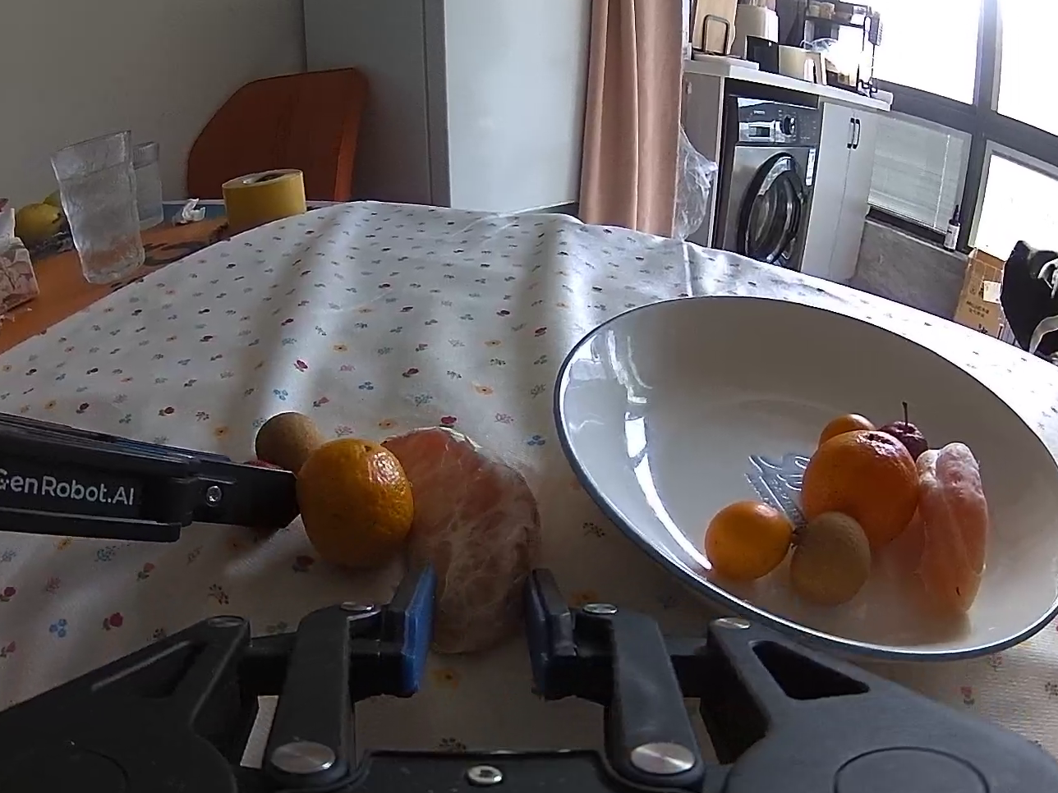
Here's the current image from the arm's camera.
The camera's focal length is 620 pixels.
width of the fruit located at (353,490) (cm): 3.4
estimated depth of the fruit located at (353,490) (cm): 17.3
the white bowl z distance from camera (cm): 24.7
